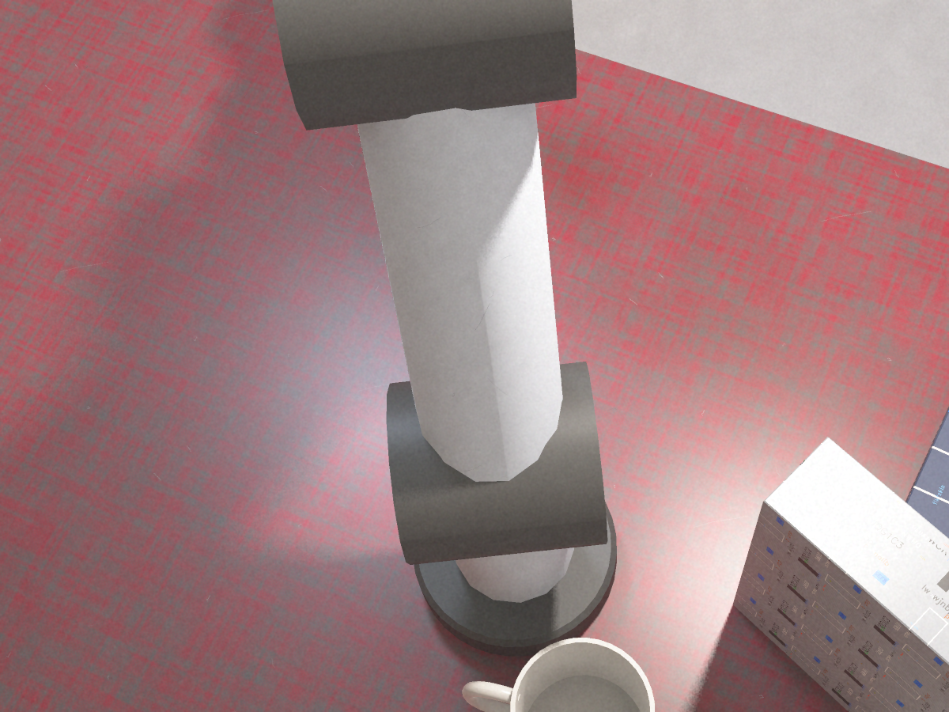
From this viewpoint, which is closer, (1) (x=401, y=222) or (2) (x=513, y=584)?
(1) (x=401, y=222)

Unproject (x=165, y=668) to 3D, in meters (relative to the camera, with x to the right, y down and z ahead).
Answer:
(-0.220, 0.223, 1.013)

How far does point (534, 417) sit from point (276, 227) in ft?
1.50

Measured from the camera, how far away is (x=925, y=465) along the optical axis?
0.99 metres

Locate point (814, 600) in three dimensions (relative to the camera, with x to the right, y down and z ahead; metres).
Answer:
(0.204, 0.146, 0.850)

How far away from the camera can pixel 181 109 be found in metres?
1.22

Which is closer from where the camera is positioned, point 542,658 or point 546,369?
point 546,369

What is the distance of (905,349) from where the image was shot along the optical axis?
106.9 cm

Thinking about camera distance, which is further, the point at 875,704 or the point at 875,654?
the point at 875,704

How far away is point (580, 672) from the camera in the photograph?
974 millimetres

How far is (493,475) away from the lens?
2.606 ft

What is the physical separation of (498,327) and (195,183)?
1.802 ft

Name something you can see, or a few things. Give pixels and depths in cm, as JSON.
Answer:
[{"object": "mug", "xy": [569, 682], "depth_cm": 98.0}]

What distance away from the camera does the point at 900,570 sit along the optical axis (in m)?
0.78

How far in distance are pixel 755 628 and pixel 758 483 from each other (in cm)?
10.7

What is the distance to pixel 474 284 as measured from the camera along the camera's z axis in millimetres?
688

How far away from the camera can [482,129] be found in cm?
62.7

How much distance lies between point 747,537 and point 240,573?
0.37 meters
